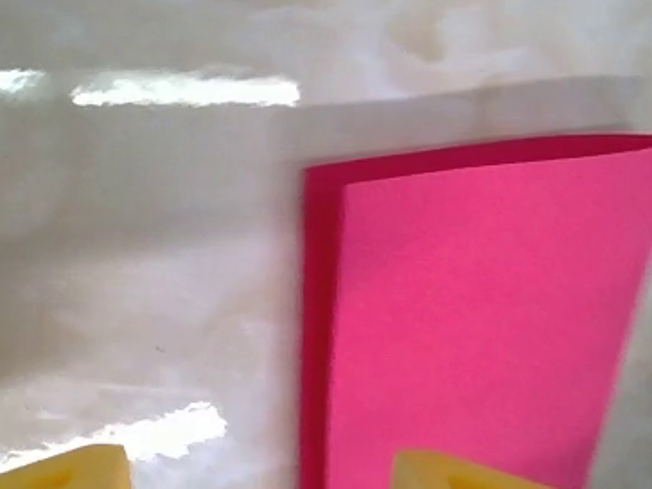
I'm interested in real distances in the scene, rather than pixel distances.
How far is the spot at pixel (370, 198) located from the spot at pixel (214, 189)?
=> 1 inch
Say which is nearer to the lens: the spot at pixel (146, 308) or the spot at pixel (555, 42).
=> the spot at pixel (146, 308)
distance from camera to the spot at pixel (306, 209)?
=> 5 inches
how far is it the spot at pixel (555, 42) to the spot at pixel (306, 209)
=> 3 inches
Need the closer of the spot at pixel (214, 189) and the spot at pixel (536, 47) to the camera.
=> the spot at pixel (214, 189)
